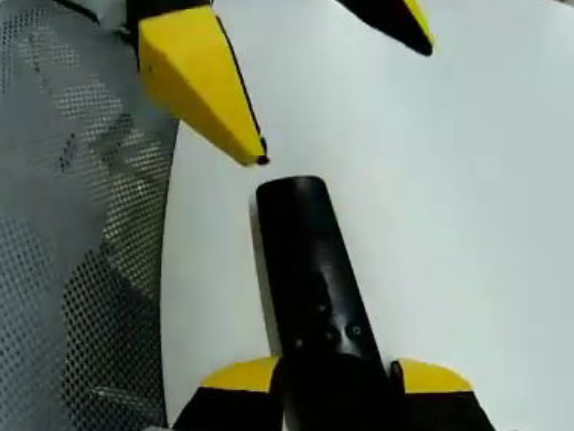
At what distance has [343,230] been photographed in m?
0.167

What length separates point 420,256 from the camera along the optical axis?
153 millimetres

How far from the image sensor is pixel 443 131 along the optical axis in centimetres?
20.4

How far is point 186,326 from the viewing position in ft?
0.477

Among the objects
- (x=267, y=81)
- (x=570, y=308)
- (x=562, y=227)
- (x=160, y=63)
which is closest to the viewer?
(x=160, y=63)

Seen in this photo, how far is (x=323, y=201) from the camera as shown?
16.3 cm

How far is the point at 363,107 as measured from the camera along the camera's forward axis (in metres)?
0.225

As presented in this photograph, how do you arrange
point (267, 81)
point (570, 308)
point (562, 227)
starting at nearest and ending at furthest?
point (570, 308)
point (562, 227)
point (267, 81)

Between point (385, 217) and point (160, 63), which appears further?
point (385, 217)

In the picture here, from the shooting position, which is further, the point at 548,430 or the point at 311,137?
the point at 311,137

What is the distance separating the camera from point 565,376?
101 millimetres

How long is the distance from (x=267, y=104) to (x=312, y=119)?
0.041 m

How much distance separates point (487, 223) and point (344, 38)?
0.244 m

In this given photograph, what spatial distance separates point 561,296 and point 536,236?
0.133 feet

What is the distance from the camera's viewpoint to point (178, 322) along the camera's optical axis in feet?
0.483

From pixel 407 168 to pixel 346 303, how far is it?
104mm

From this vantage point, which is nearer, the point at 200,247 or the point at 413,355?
the point at 413,355

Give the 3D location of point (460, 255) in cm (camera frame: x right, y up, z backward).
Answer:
(9.0, -2.2, -15.0)

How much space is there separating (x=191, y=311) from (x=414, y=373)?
0.351ft

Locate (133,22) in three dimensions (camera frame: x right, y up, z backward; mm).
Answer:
(-45, 53, -71)

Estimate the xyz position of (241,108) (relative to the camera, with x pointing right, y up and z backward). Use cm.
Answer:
(-1.3, 2.9, -8.3)

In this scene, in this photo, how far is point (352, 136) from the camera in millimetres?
208

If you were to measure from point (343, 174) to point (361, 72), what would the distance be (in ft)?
0.408
